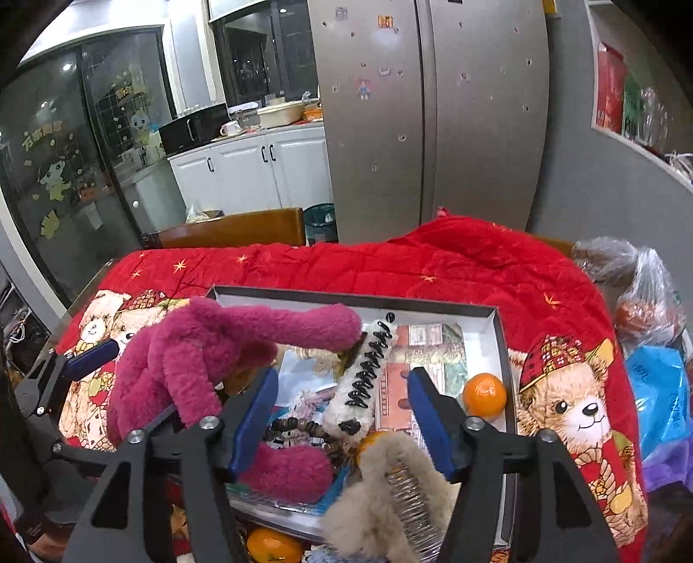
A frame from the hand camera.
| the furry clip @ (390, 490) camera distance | 112 mm |
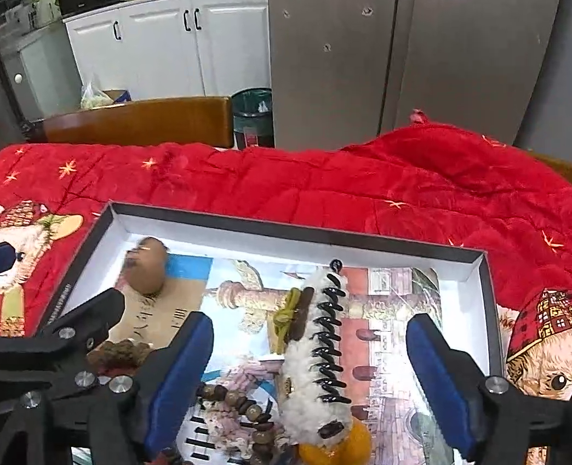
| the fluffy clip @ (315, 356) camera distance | 171 mm |
